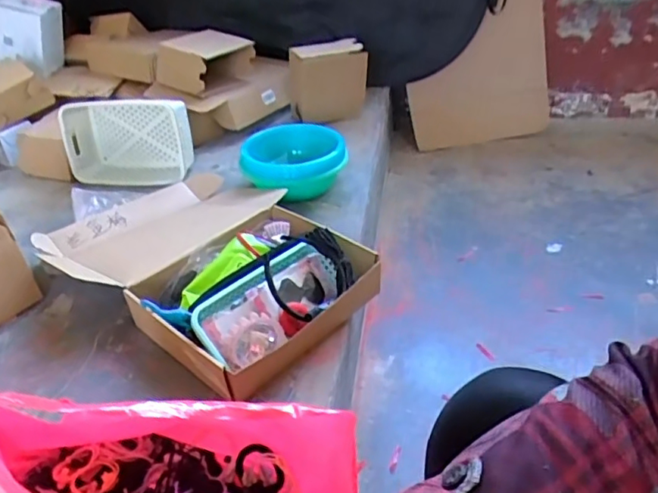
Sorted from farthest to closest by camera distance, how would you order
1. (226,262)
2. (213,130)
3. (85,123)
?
1. (213,130)
2. (85,123)
3. (226,262)

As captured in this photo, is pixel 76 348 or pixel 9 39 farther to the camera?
pixel 9 39

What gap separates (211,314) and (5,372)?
0.356 m

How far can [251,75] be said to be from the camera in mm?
1774

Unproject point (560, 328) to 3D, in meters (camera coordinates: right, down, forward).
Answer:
(0.470, 0.167, 1.158)

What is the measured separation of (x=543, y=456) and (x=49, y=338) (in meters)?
0.869

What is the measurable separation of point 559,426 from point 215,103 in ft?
4.612

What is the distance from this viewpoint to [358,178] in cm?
135.9

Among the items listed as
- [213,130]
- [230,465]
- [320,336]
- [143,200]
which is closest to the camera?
[230,465]

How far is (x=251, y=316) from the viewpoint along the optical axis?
0.811 m

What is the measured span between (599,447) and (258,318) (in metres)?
0.554

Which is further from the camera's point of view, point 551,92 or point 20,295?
point 551,92

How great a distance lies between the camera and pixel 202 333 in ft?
2.587

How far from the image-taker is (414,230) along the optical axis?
1550 millimetres

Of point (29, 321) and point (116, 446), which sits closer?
point (116, 446)

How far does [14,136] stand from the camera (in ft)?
5.046

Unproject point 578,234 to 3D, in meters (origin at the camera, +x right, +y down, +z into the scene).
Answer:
(0.616, -0.031, 1.413)

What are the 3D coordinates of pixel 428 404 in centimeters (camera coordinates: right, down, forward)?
(17.9, 28.4, 101.9)

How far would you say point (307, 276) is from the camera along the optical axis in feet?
3.025

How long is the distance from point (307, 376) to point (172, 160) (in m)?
0.829

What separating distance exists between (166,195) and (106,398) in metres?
0.591

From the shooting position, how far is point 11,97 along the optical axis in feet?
5.001

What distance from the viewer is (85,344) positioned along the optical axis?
0.935 metres
